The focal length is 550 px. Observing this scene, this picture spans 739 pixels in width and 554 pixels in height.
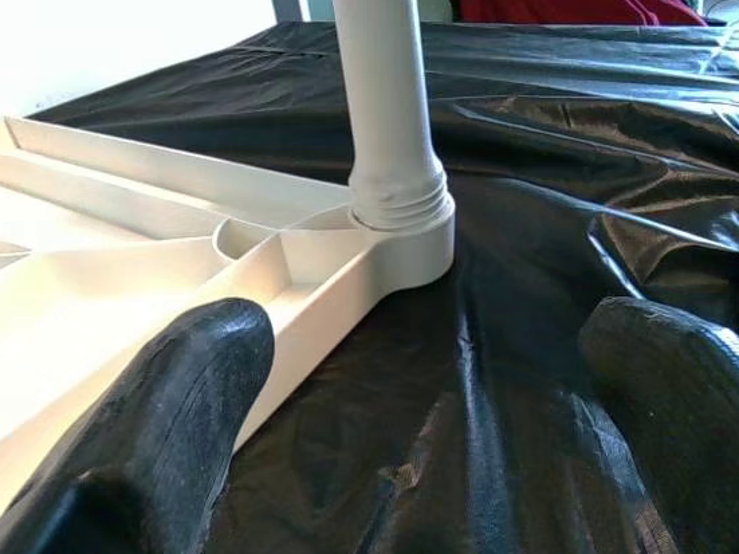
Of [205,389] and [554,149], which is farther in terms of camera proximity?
[554,149]

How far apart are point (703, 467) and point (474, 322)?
18.2 cm

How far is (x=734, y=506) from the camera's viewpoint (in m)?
0.064

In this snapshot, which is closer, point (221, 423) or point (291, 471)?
point (221, 423)

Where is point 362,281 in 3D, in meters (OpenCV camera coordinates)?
(-0.003, 0.002, 0.236)

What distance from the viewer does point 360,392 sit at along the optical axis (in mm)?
230

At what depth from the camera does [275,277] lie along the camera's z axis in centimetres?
23.9

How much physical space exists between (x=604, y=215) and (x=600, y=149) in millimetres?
104

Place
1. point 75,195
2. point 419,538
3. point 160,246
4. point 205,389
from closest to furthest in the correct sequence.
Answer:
point 205,389 < point 419,538 < point 160,246 < point 75,195

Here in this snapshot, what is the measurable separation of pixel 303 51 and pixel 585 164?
0.510 metres

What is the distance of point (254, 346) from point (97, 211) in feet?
1.034

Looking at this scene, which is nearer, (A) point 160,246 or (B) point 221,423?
(B) point 221,423

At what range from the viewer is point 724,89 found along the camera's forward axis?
448mm

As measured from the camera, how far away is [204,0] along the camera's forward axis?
0.806 metres

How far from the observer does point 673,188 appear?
1.060 feet

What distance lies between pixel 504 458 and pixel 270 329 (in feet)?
0.411

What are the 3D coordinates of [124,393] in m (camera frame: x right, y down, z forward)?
(-0.030, 0.014, 0.068)

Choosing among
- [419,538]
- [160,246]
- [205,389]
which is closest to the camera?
[205,389]

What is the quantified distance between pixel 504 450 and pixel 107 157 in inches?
13.06

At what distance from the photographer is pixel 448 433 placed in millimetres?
206

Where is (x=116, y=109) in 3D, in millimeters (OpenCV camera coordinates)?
(-281, -186, 603)

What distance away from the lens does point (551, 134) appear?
39.5 cm

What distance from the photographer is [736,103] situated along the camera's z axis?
1.344ft
